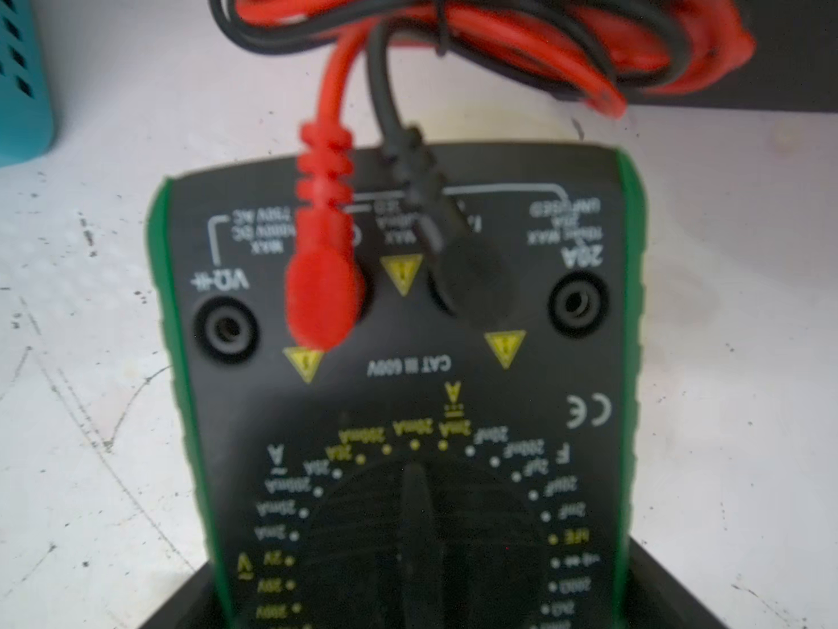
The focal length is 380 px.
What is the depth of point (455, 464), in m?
0.06
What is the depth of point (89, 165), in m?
0.17
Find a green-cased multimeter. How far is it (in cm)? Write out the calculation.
Pixel: (415, 465)
Edges: (181, 412), (636, 412)
Span in the image = 636 - 181 = 455 px
True span: about 7.5 cm
Distance from the camera = focal length * true span / span in the image = 380 * 7.5 / 455 = 6.3 cm
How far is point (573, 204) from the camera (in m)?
0.06
